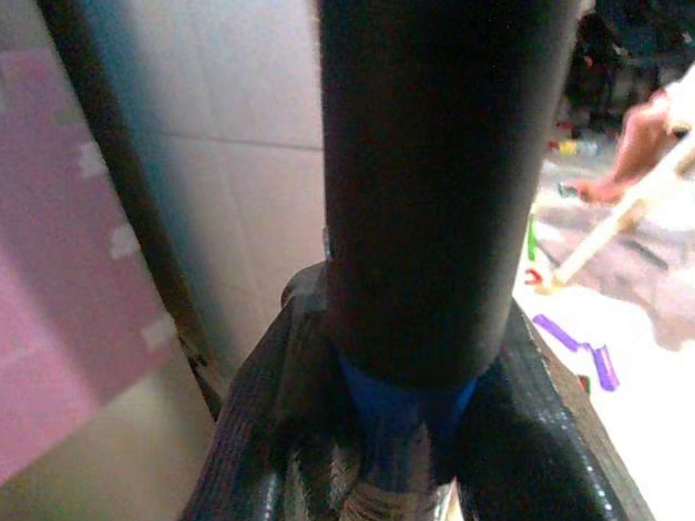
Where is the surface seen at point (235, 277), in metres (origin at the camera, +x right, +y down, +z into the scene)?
(-0.148, 0.023, 0.608)

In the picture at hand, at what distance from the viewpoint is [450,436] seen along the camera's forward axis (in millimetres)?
67

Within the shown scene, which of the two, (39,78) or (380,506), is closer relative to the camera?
(380,506)

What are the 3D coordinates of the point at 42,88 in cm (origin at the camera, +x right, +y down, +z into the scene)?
(-29.5, -16.7, 43.9)

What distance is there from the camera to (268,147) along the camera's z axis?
44.0 cm

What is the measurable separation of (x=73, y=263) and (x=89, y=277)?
0.024 m

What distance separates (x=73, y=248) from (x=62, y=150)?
10.3 cm

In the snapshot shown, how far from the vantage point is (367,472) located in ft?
0.235

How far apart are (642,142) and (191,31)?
1.070 meters

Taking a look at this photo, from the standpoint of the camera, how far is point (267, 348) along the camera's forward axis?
0.220 feet

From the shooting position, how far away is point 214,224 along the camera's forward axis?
1.878 feet

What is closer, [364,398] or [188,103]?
[364,398]

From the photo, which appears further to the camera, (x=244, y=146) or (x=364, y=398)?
(x=244, y=146)

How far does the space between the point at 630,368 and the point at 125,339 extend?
1.067m

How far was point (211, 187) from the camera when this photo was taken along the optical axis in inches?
21.19

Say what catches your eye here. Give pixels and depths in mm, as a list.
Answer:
- blue stick [404, 410]: 62 mm

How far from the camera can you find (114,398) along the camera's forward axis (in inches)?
22.27

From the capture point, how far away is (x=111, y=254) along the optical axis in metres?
0.526
